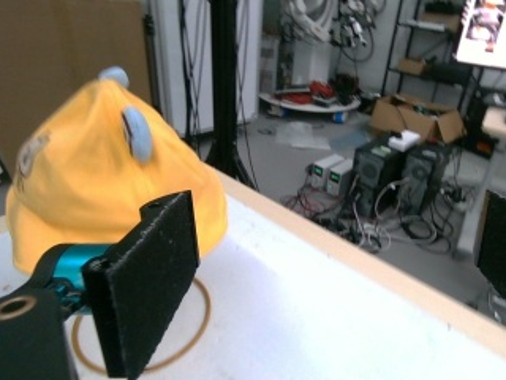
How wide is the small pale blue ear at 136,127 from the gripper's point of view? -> I'd estimate 1.9 centimetres.
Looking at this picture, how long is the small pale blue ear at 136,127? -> About 4.1 centimetres.
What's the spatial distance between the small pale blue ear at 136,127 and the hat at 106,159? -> Just about 4.1 centimetres.
